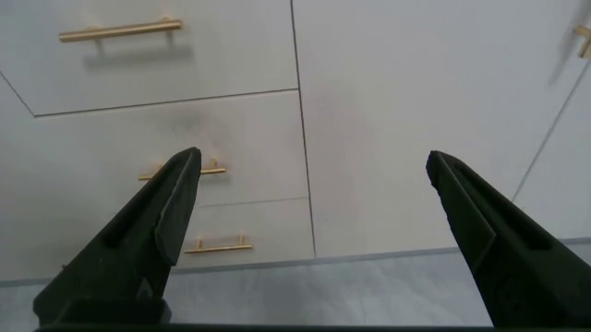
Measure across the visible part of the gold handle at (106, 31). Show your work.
Actual size: about 14.6 cm
Opposite edges: (59, 37), (182, 22)
Size in the image = sqrt((182 - 59)^2 + (37 - 22)^2) = 124 px
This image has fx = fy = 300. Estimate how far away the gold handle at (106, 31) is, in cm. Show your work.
Depth = focal length * actual size / size in the image = 300 * 14.6 / 124 = 35.3 cm
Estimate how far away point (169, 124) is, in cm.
46.3
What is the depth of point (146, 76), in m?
0.411
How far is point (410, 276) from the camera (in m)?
0.767
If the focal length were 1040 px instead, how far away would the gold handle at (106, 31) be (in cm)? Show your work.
Depth = focal length * actual size / size in the image = 1040 * 14.6 / 124 = 122.5 cm
